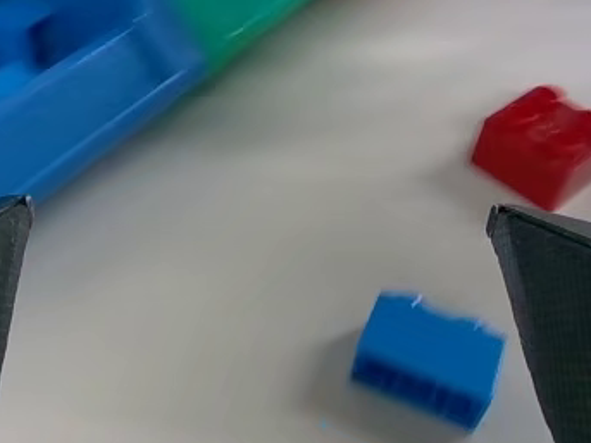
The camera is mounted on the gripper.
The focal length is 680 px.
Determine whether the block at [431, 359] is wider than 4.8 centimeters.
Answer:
No
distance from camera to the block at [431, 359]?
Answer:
About 161 millimeters
